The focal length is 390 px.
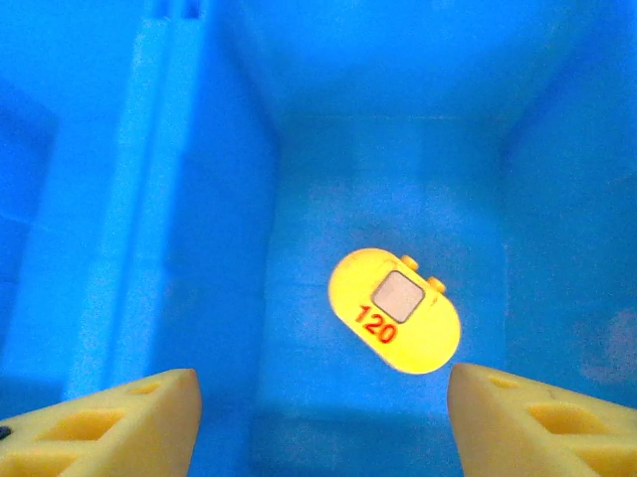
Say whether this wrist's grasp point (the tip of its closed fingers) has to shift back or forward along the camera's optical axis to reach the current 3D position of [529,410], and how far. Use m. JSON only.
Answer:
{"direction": "back", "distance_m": 0.024}

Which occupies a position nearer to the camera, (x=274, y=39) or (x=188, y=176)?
(x=188, y=176)

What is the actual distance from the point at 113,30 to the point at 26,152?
11.0 cm

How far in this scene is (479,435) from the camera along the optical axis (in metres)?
0.077

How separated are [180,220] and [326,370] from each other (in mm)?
119

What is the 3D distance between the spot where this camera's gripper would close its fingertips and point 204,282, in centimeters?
6.3

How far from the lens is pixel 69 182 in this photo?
0.244 meters

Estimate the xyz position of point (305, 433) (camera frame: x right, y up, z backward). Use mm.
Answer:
(-7, -98, -195)

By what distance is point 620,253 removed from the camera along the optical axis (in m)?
0.113

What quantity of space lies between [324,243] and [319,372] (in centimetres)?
6.8

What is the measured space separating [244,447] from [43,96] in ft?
0.763

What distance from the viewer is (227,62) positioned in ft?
0.484

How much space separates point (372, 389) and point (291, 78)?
16.3 centimetres

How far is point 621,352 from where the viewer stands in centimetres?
11.0

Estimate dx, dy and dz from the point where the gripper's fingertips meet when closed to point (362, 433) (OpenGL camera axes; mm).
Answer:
(20, -62, -99)

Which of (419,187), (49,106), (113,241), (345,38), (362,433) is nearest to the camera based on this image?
(113,241)

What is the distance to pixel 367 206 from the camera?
0.219 meters

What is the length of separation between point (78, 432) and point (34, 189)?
0.225m

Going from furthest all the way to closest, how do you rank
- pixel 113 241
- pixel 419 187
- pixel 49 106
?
1. pixel 49 106
2. pixel 419 187
3. pixel 113 241

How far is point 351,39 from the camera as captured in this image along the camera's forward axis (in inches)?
6.62

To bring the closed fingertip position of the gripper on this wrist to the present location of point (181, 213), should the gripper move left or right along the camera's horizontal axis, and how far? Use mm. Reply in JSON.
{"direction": "left", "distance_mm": 43}

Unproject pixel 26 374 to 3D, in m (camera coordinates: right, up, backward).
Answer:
(-0.166, -0.077, -0.218)

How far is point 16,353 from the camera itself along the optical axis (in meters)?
0.221

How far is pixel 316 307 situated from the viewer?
0.209 meters

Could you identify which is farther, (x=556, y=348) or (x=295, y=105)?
(x=295, y=105)

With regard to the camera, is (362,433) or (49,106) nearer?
(362,433)

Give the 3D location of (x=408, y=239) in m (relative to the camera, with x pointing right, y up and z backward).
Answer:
(0.048, -0.001, -0.212)
